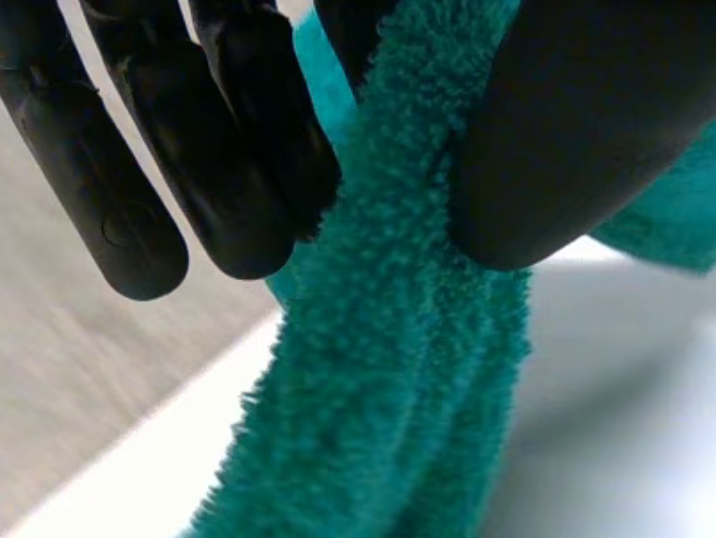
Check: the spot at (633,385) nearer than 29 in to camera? Yes
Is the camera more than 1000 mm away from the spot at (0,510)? No
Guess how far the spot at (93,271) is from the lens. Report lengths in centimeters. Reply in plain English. Measured from the camera, the spot at (93,271) is 67.2 cm away.
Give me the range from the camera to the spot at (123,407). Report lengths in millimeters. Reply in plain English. Seen from the camera, the spot at (123,407) lies at a depth of 680 mm.
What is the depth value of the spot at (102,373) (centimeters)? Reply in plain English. From the viewpoint of this photo, the spot at (102,373) is 67.1 cm away.
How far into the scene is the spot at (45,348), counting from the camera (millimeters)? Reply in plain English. The z-distance from the camera to the spot at (45,348) is 645 mm.
